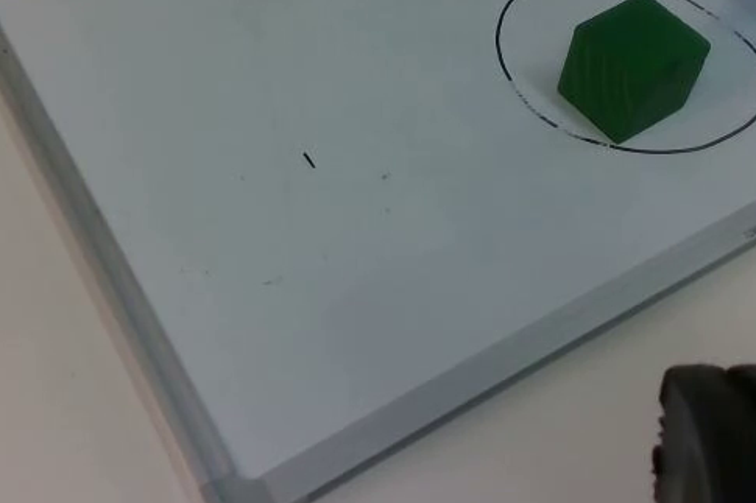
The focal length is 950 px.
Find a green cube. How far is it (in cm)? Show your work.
Pixel: (632, 66)
Endpoints: (585, 115), (675, 16)
Size in the image = sqrt((675 - 585)^2 + (115 - 16)^2) = 134 px
Real size: about 6.8 cm
Depth = focal length * real size / size in the image = 950 * 6.8 / 134 = 48.2 cm
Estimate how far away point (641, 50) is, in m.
0.484
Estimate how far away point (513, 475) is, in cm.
39.5
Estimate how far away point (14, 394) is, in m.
0.418
